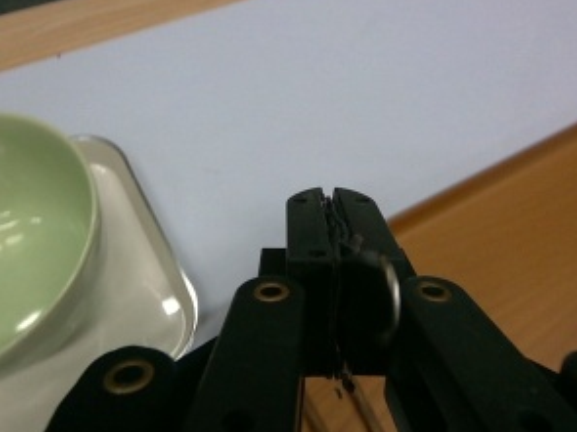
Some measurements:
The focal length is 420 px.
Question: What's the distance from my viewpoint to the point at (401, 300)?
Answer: 0.075 m

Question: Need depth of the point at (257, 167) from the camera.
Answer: 0.260 m

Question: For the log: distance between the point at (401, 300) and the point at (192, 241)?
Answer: 0.174 m

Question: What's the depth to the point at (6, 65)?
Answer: 0.319 m

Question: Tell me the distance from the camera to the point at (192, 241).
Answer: 0.233 m

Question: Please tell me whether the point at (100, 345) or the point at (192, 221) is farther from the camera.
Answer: The point at (192, 221)

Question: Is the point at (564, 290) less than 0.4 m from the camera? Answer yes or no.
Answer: Yes

